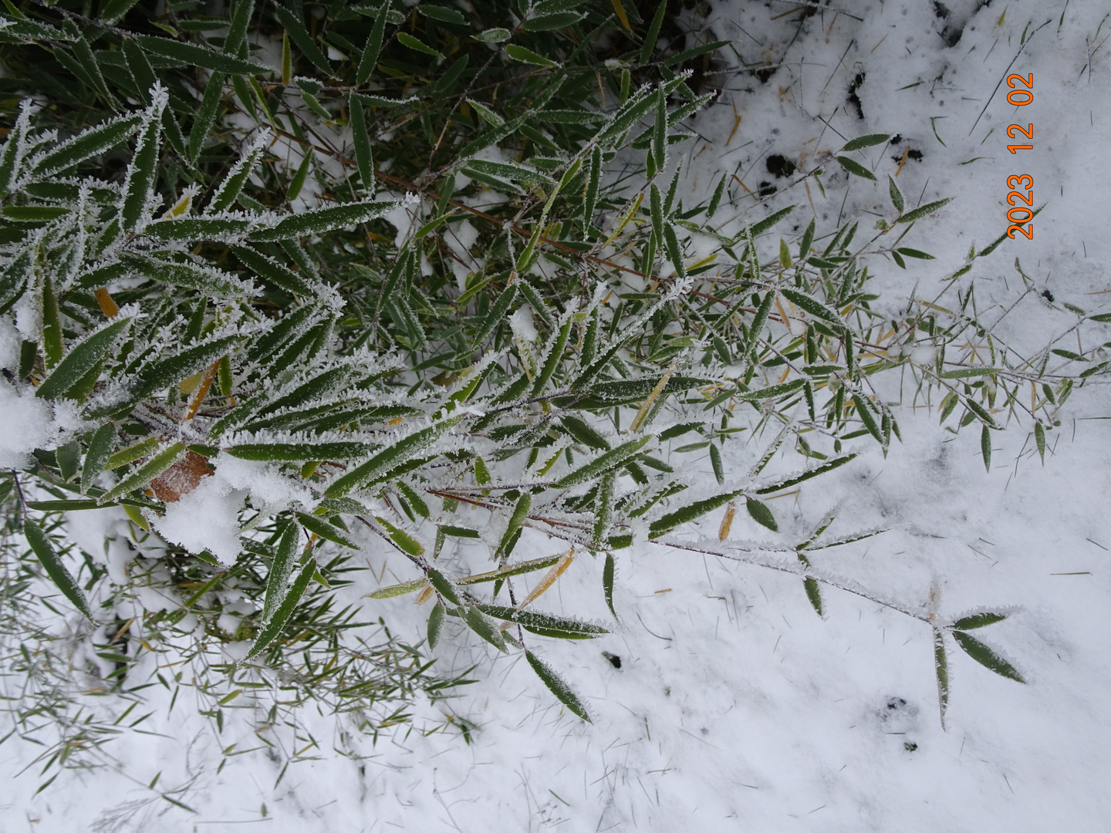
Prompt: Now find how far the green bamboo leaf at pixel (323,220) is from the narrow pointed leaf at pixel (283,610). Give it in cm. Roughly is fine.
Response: 20 centimetres

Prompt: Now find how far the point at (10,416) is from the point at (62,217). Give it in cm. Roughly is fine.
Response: 11 centimetres

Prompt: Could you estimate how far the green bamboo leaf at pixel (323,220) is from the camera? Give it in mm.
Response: 359 millimetres

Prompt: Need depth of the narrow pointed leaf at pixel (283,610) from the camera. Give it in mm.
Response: 365 millimetres

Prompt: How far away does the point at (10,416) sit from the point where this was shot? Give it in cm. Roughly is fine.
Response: 32 centimetres

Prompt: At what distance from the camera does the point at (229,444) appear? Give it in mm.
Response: 332 millimetres

